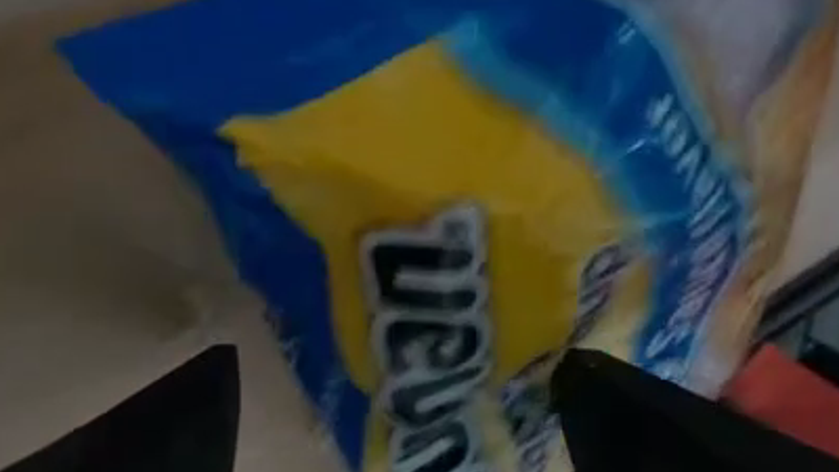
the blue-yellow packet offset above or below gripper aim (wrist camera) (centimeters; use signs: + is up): 4.5
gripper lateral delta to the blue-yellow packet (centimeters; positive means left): -0.5
